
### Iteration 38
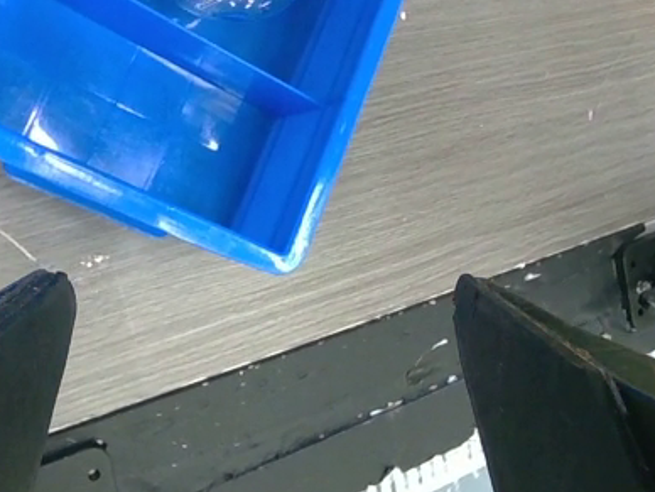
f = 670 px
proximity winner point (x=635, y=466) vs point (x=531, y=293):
point (x=635, y=466)
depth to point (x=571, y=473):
3.8 inches

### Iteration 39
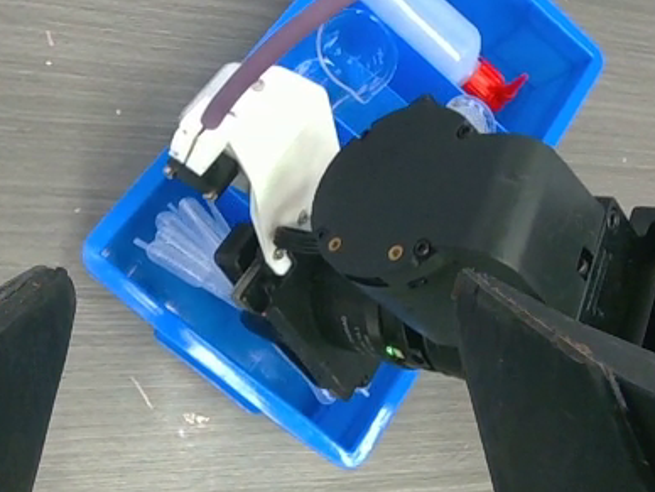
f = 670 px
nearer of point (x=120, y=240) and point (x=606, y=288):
point (x=606, y=288)
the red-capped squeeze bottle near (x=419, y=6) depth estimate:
18.3 inches
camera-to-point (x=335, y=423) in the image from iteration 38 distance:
16.9 inches
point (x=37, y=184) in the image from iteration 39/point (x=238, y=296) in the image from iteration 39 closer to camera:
point (x=238, y=296) in the image from iteration 39
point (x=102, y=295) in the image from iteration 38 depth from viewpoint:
13.9 inches
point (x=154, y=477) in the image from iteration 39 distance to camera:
16.7 inches
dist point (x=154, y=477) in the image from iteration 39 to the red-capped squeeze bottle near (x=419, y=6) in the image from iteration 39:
14.4 inches
